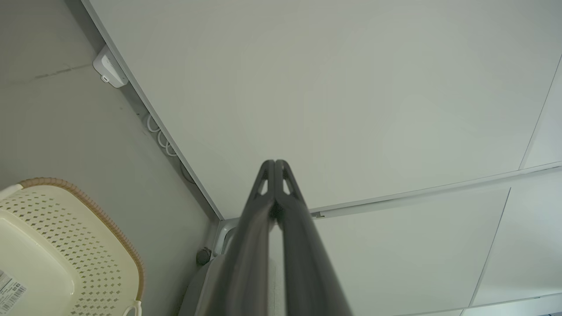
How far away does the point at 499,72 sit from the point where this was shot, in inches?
22.4
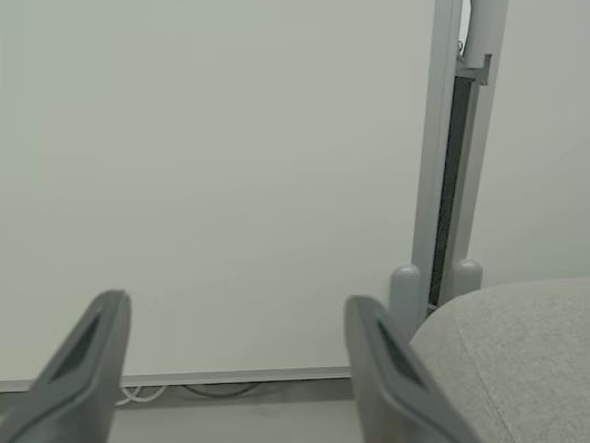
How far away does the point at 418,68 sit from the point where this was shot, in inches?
25.6
